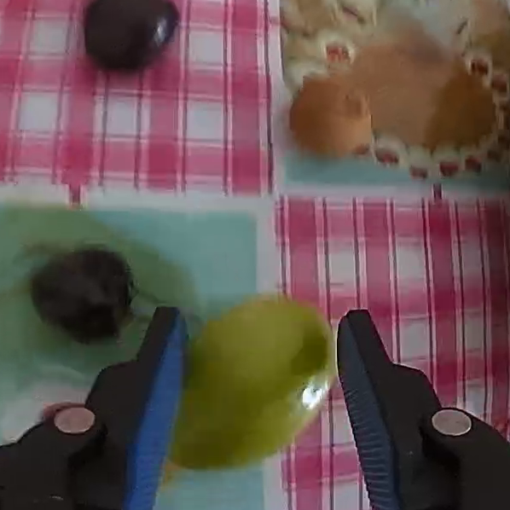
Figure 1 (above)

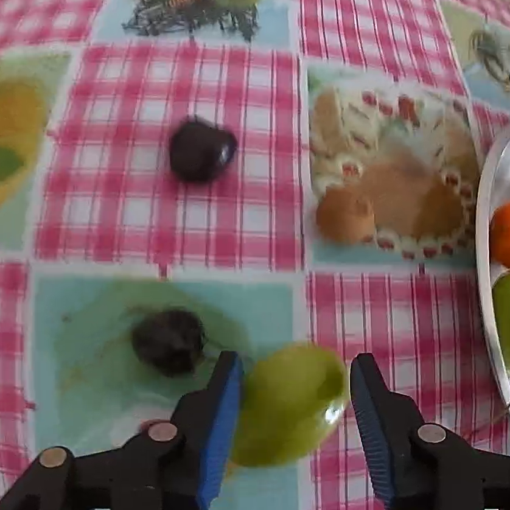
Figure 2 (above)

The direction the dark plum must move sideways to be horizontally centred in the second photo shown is right.
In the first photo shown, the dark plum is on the left.
